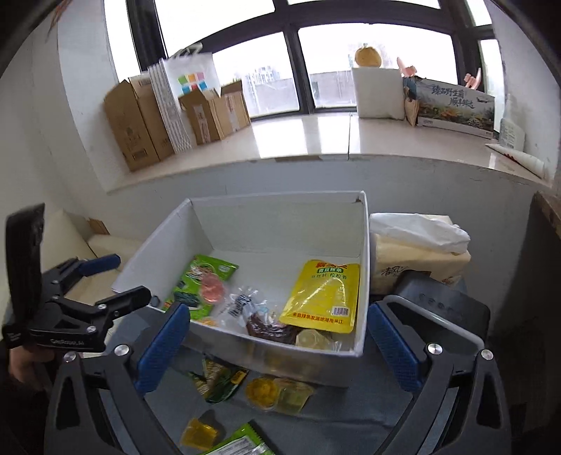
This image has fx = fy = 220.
How distant is the green packet at column 218, row 380 from the tissue pack at column 417, row 255?
Answer:
Approximately 26.5 centimetres
How far into the scene is the tissue pack at column 417, row 255, counting from the camera?
Answer:
Approximately 20.8 centimetres
The spot at column 328, row 332 is how far from the spot at column 239, row 383?
Answer:
Approximately 12.1 centimetres
Depth difference? the spot at column 166, row 289 vs. the spot at column 458, row 262.
Answer:
Approximately 11.8 centimetres
Distance of the green packet at column 218, row 380 from the lens?
Answer:
Approximately 19.8 centimetres
What is the depth value of the spot at column 239, row 383?
Answer:
Approximately 21.2 centimetres
